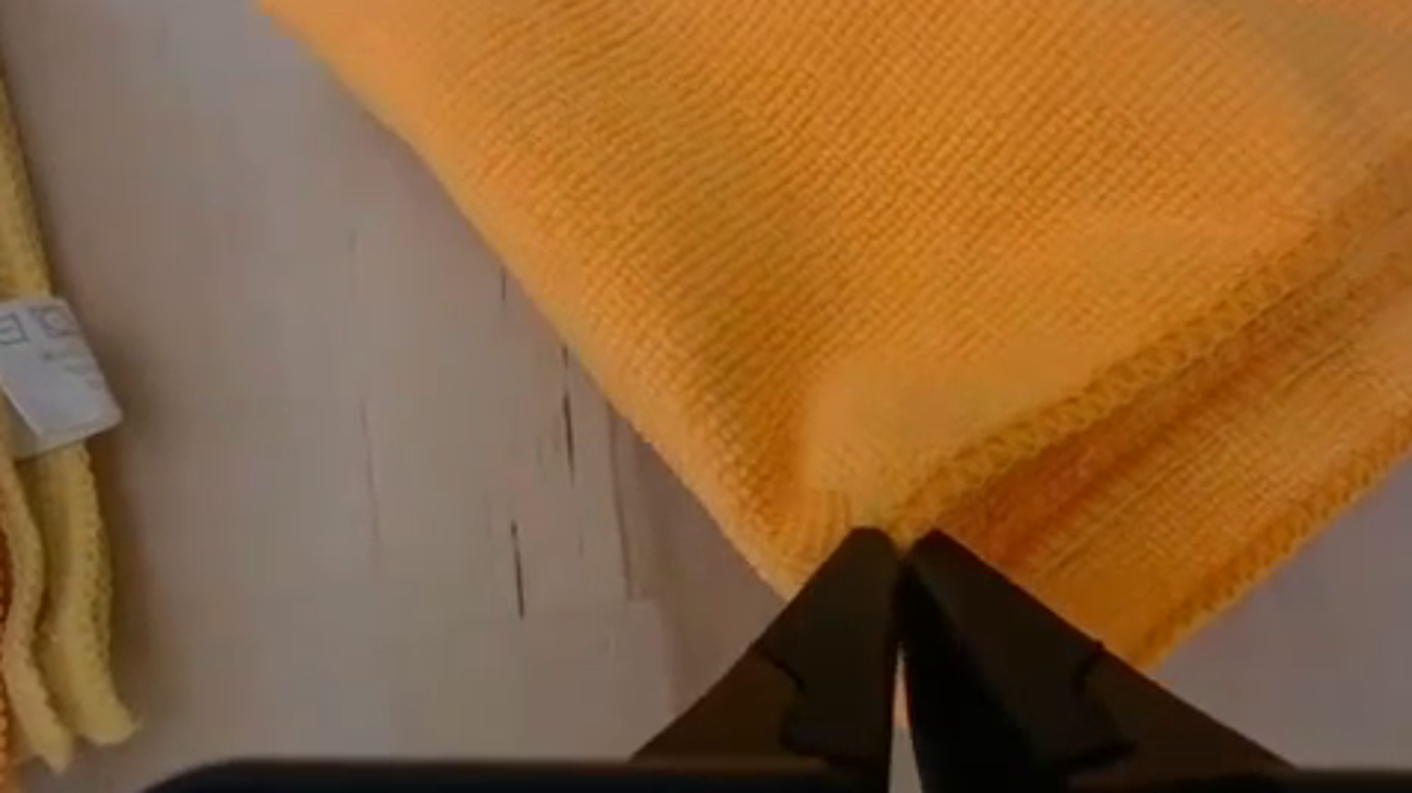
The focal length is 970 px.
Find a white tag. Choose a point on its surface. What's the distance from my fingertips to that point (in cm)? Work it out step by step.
Where the fingertips would meet: at (914, 586), depth ≈ 11.0 cm
White tag: at (28, 337), depth ≈ 13.6 cm
Ahead = object depth - fingertip depth = 13.6 - 11.0 = 2.6 cm
Right of the fingertips ≈ -12.4 cm
Down from the fingertips ≈ -3.1 cm
Straight-line distance = sqrt(ahead^2 + right^2 + down^2) = sqrt(2.6^2 + (-12.4)^2 + (-3.1)^2) = 13.0 cm
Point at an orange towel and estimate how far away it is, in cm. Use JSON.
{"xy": [1038, 197], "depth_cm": 12.0}
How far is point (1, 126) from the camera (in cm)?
15.3
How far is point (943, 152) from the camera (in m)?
0.123
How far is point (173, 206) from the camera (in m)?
0.155
